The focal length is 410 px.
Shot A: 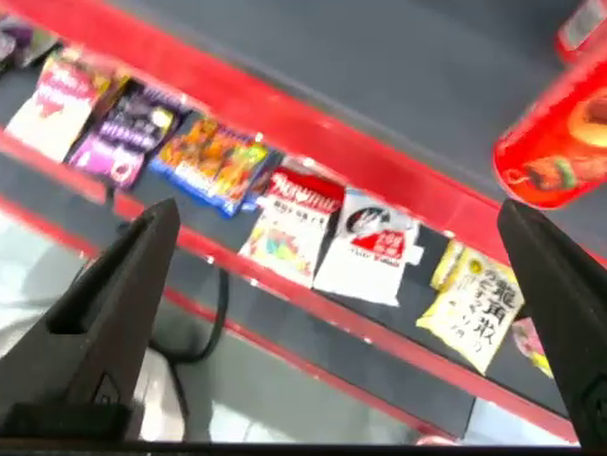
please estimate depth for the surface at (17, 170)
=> 1093 mm
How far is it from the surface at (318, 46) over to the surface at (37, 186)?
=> 1047 mm
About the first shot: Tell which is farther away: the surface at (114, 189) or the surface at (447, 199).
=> The surface at (114, 189)
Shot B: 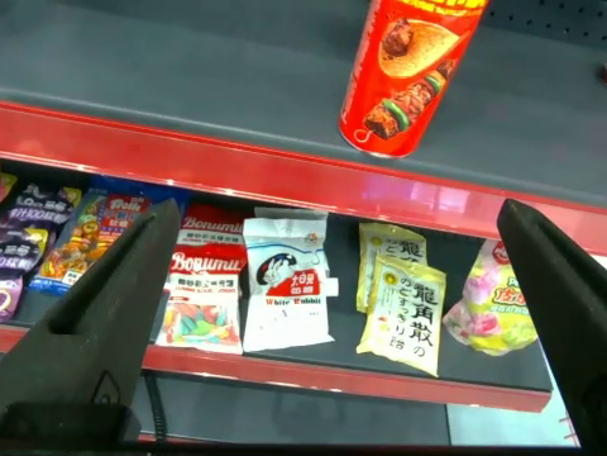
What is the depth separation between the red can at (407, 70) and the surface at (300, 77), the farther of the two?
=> 112 mm
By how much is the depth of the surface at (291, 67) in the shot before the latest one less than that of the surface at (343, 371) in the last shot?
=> 352 mm
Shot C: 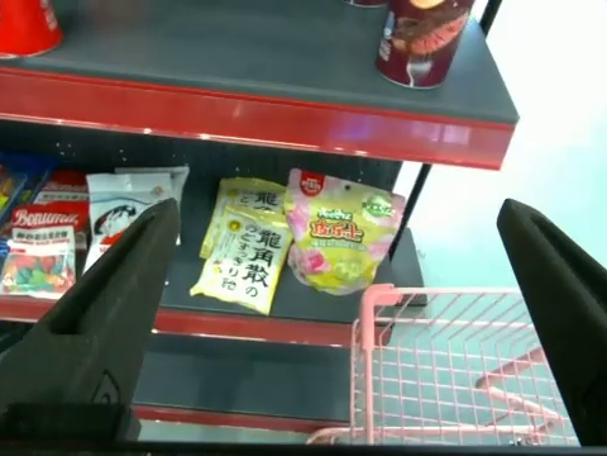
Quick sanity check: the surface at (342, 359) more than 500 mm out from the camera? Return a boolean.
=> True
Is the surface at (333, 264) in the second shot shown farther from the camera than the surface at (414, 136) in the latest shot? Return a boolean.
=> True
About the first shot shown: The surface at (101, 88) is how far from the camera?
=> 709 mm
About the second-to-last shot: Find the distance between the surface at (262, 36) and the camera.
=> 415 mm
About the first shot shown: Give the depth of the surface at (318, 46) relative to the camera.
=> 311 mm
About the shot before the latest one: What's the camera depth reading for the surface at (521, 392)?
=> 672 mm
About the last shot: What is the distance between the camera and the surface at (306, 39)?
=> 402 mm
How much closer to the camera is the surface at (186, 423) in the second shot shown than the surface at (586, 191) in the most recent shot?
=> 831 mm
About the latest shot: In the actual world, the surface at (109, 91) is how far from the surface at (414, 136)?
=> 257 mm
